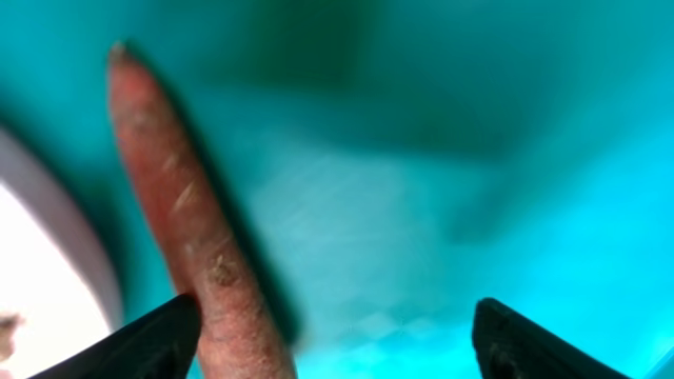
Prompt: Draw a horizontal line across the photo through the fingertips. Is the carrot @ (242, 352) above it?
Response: Nope

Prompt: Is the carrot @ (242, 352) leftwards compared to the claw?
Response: Yep

